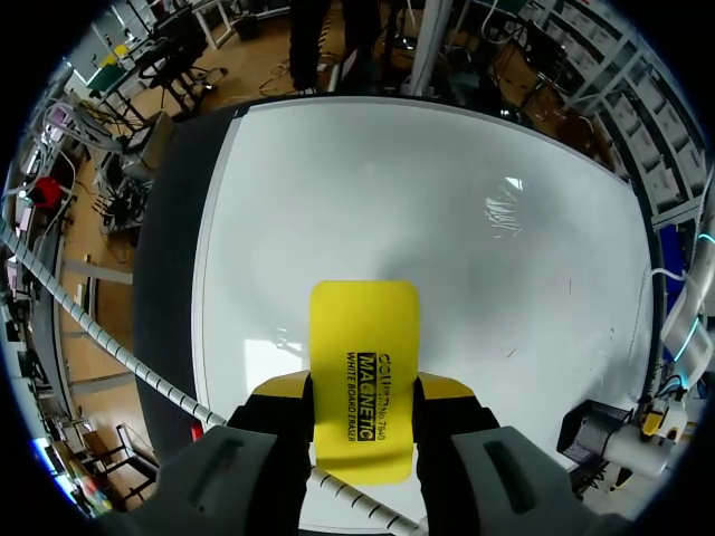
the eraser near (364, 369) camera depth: 9.5 cm
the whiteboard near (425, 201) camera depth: 22.5 cm
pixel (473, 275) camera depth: 21.6 cm
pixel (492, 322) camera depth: 21.0 cm
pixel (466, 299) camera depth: 21.2 cm
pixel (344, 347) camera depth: 9.6 cm
